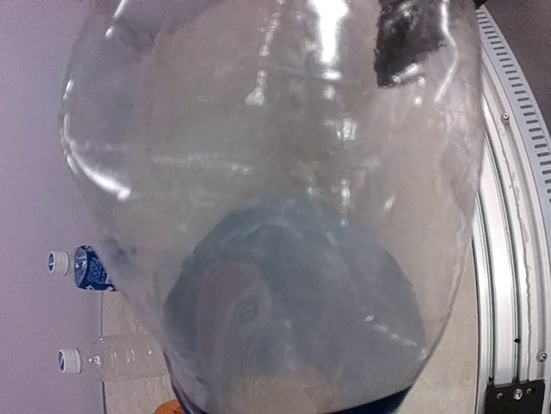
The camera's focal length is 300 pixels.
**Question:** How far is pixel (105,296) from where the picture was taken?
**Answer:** approx. 23.1 in

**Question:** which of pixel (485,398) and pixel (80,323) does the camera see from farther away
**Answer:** pixel (80,323)

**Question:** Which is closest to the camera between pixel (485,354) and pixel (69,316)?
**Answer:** pixel (485,354)

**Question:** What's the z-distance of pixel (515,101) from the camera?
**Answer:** approx. 10.9 in

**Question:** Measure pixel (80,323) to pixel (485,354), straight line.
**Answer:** approx. 29.7 in

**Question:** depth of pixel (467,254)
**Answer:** approx. 11.0 in

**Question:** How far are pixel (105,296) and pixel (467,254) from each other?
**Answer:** approx. 26.7 in

